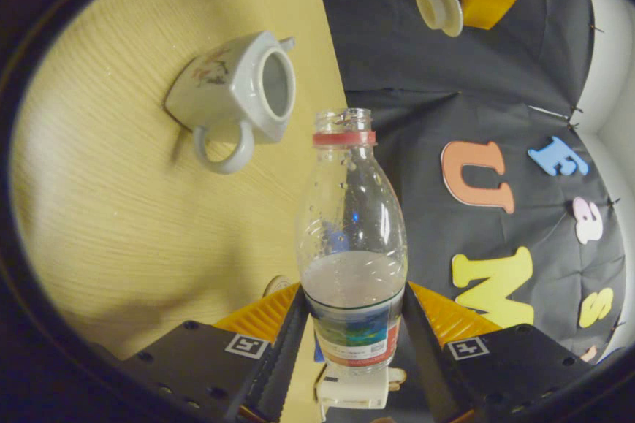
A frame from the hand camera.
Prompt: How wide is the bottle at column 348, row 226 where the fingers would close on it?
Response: 0.052 meters.

